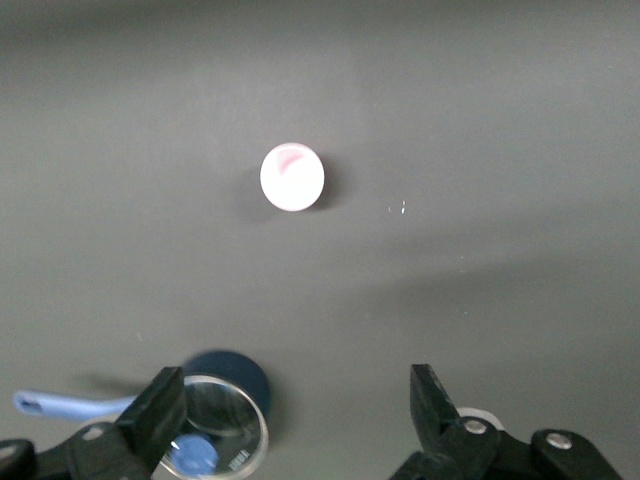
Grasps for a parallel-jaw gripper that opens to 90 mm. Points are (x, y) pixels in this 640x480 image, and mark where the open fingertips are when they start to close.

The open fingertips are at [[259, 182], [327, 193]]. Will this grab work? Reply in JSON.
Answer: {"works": true}

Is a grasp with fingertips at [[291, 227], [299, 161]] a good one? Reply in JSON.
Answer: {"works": false, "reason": "slips"}

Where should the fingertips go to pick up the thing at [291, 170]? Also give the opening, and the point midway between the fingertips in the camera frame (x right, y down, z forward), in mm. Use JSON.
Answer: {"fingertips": [[266, 152], [310, 208]], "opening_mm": 89, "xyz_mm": [-43, -80, 489]}

